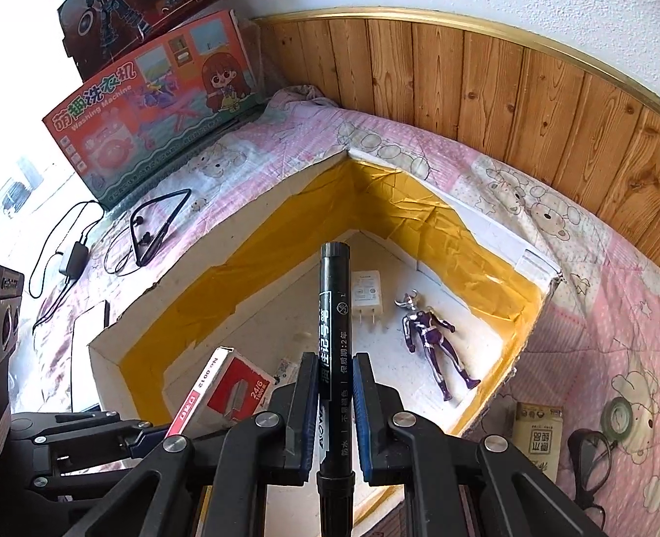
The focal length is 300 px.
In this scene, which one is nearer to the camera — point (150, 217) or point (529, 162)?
point (529, 162)

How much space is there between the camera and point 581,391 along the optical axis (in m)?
0.206

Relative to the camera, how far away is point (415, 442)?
66mm

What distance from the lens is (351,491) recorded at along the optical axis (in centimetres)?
9.7

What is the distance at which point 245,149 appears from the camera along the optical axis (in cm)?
53.9

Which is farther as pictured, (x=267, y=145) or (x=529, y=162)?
(x=267, y=145)

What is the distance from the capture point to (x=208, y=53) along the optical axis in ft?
1.711

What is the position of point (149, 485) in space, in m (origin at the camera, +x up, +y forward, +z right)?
(-0.052, 0.049, -0.045)

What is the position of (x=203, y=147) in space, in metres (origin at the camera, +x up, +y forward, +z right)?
(0.266, 0.581, -0.275)

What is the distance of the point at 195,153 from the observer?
57.1 centimetres

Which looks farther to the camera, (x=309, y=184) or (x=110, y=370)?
(x=309, y=184)

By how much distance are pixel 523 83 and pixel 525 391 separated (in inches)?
15.64

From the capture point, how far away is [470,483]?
0.057 m

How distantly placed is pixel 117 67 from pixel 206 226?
43.6 centimetres

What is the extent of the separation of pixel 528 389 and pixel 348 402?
22.6 cm

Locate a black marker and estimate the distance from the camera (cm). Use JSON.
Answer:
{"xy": [334, 343], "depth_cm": 11.8}

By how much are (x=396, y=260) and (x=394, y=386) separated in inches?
5.61

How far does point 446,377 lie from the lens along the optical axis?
248 mm
